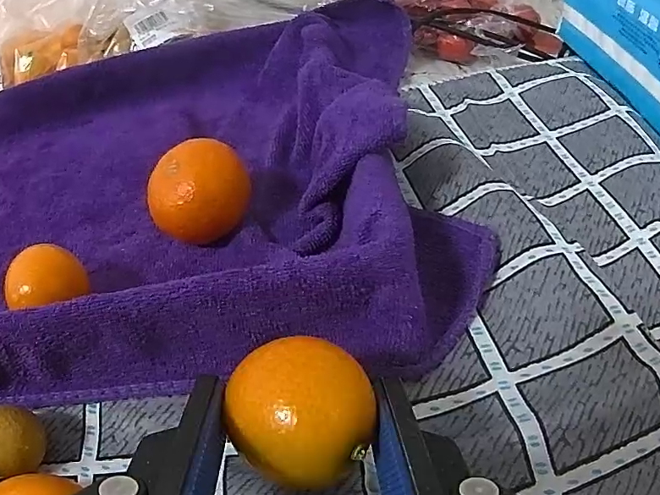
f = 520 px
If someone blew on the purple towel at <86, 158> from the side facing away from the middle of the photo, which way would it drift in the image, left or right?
Right.
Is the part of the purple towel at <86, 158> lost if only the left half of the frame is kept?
No.
